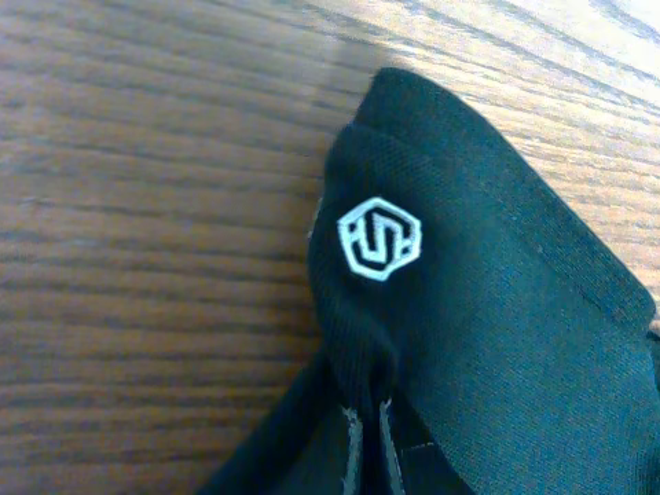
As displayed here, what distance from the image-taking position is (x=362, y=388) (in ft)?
0.305

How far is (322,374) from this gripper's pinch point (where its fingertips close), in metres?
0.012

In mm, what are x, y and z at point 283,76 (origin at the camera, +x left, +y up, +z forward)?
(11, 40, 106)

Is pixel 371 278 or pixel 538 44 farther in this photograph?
pixel 538 44

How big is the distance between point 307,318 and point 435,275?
0.107 feet

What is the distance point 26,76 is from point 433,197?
87 millimetres

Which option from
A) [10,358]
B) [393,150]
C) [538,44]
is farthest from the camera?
[538,44]

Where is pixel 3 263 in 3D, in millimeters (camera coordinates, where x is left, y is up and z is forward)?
(59, -3, 87)

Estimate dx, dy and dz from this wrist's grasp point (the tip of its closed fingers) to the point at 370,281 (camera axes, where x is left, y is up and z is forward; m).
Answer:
(-0.002, 0.026, 0.011)

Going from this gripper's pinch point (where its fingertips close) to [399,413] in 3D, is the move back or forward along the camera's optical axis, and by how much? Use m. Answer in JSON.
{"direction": "back", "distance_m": 0.020}

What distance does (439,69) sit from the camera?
12.1 centimetres

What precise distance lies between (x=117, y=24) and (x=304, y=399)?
8.8 cm

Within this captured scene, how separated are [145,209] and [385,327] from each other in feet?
0.192

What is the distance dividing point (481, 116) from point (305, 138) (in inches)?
2.09

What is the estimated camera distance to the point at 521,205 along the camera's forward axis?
121 mm

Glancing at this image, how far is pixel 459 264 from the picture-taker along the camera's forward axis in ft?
0.358

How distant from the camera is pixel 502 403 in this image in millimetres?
110

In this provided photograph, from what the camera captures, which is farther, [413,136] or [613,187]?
[613,187]

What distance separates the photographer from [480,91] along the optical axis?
0.125 m

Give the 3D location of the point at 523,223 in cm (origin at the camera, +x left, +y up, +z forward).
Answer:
(-5.4, 0.7, 12.0)

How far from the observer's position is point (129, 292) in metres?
0.093

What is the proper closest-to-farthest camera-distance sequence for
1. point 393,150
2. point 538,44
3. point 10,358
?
point 10,358 → point 393,150 → point 538,44

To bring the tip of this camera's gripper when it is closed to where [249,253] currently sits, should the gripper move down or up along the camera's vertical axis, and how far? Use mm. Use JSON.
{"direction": "up", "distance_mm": 33}

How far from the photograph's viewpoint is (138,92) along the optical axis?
0.096 meters

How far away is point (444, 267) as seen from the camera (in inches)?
4.26

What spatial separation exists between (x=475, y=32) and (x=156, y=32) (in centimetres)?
8.5
